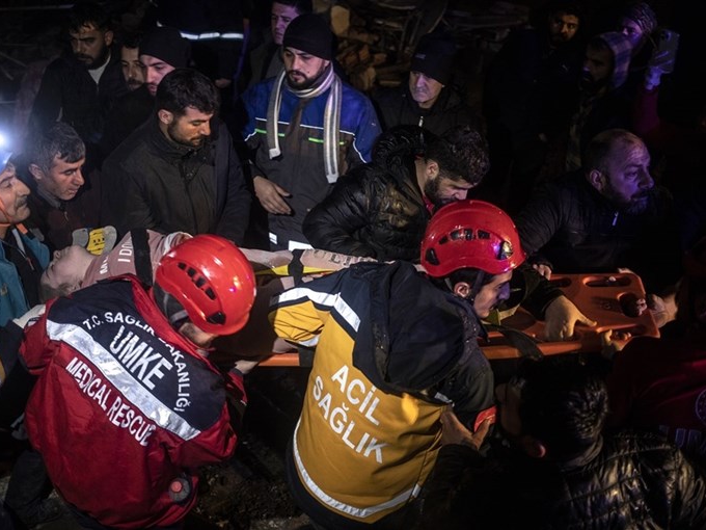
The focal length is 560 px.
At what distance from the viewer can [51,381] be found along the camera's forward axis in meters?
2.50

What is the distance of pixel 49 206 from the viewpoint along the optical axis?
4.32 m

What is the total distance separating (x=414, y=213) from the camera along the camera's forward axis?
3838 mm

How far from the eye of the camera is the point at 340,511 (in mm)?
2774

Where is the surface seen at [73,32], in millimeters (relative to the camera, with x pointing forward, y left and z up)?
(5445, 2704, 2243)

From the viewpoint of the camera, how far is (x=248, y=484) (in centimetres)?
401

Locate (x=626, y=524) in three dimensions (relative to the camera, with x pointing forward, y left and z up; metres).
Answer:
(2.16, -1.06, -1.00)

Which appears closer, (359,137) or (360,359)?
(360,359)

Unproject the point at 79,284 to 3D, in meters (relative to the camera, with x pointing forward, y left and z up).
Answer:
(3.18, 1.55, -0.11)

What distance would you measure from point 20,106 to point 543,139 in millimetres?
5524

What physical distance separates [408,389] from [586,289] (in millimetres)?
2323

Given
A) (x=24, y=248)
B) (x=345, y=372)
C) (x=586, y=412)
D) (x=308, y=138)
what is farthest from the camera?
(x=308, y=138)

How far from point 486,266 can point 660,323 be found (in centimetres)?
187

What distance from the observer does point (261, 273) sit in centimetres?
340

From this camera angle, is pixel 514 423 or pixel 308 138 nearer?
pixel 514 423

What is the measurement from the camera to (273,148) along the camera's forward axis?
4771 millimetres

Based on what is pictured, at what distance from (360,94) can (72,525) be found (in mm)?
3983

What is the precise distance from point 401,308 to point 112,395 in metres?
1.27

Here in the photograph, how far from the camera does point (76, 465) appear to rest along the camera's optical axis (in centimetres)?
250

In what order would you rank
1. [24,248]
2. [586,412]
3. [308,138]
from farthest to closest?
[308,138] > [24,248] > [586,412]

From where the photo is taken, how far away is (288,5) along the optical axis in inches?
228

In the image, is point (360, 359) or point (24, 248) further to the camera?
point (24, 248)

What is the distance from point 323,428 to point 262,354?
679 millimetres
